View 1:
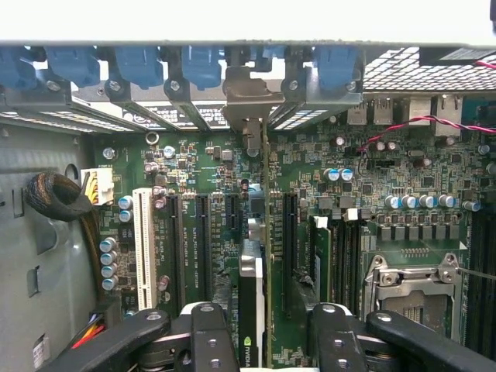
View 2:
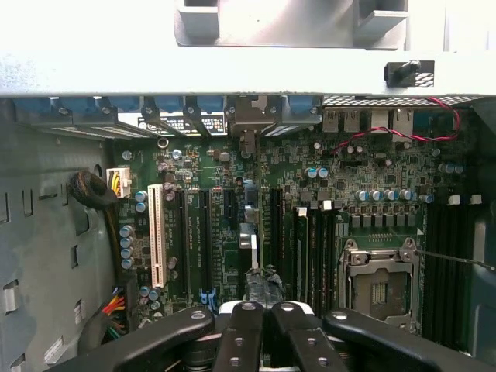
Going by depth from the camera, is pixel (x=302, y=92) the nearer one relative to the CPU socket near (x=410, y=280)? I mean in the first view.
Yep
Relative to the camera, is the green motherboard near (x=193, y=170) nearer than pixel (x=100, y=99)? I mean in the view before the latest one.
Nope
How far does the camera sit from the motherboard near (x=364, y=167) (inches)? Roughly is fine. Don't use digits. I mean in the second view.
Eleven inches
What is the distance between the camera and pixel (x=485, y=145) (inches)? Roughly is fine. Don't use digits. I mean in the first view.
Nine inches
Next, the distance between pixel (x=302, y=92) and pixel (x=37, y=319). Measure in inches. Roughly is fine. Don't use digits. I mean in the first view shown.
Seven inches
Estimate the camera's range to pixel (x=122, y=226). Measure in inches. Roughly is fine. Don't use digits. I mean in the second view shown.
Ten inches
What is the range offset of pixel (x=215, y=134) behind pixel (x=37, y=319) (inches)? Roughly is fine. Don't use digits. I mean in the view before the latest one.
Two inches
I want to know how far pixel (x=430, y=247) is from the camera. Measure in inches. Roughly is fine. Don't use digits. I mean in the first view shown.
Nine inches
